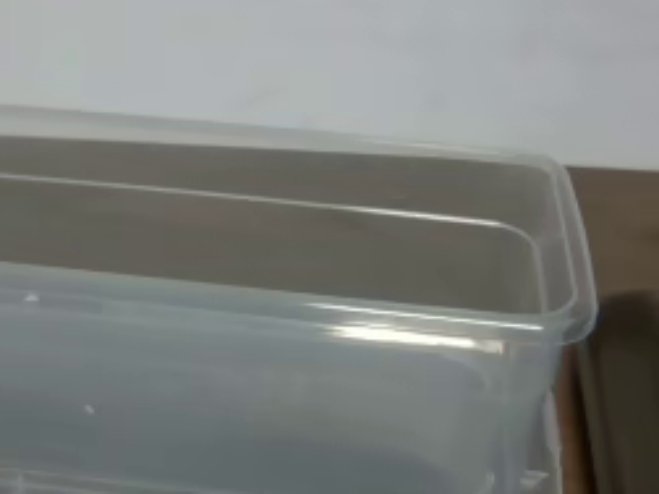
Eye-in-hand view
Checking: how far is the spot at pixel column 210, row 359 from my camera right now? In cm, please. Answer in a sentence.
The z-distance from the camera to the spot at pixel column 210, row 359 is 28.5 centimetres.
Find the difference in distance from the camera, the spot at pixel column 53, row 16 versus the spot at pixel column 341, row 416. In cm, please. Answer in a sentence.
The depth of the spot at pixel column 53, row 16 exceeds that of the spot at pixel column 341, row 416 by 28.1 centimetres.
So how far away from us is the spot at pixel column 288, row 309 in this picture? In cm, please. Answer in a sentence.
The picture puts the spot at pixel column 288, row 309 at a depth of 26.6 centimetres.
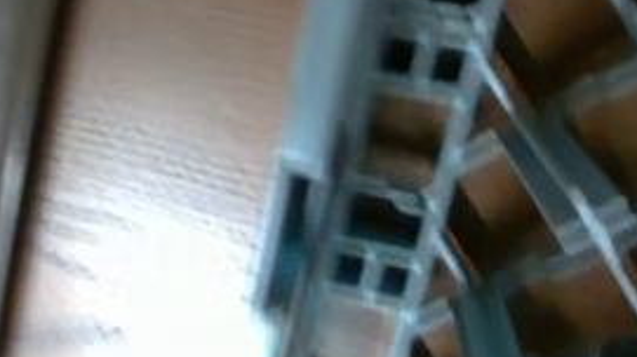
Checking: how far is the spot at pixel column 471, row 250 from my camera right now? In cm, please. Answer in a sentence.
The z-distance from the camera to the spot at pixel column 471, row 250 is 24.8 centimetres.
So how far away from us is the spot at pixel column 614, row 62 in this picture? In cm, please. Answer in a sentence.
The picture puts the spot at pixel column 614, row 62 at a depth of 21.8 centimetres.
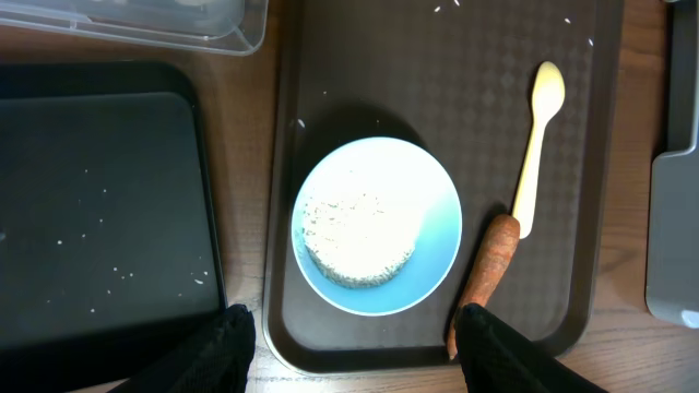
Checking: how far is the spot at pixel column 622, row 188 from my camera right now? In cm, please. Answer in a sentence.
The z-distance from the camera to the spot at pixel column 622, row 188 is 35.2 centimetres.
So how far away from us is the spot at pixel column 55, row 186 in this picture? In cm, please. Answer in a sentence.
The picture puts the spot at pixel column 55, row 186 at a depth of 22.8 centimetres.
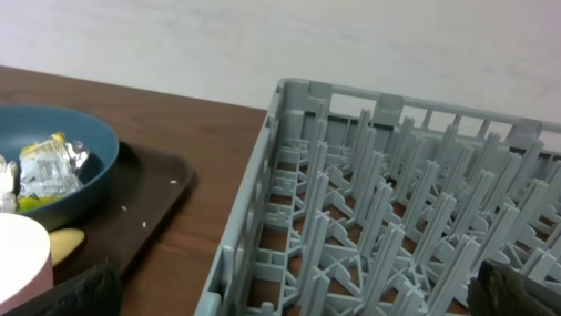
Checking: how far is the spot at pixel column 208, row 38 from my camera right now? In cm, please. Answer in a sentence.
The z-distance from the camera to the spot at pixel column 208, row 38 is 55.8 centimetres.
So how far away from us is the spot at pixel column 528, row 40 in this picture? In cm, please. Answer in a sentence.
The picture puts the spot at pixel column 528, row 40 at a depth of 50.1 centimetres.
